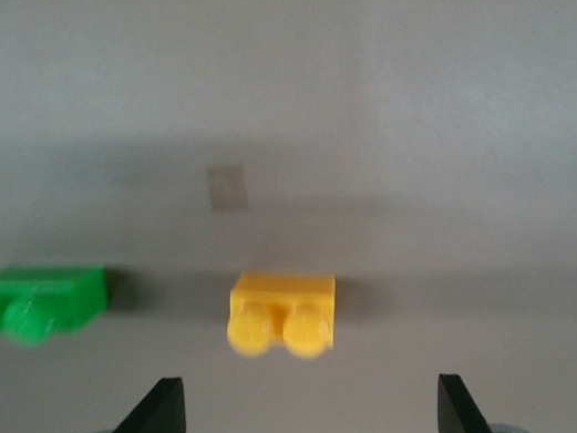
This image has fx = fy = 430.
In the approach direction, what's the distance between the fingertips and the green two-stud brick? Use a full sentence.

To be level with the green two-stud brick, the gripper must still advance 77 millimetres.

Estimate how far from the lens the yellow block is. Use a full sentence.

The camera's distance to the yellow block comes out to 261 millimetres.

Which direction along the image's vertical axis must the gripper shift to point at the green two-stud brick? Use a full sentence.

Judging by the wrist camera, the tool tip reaches alignment with the green two-stud brick by moving up.

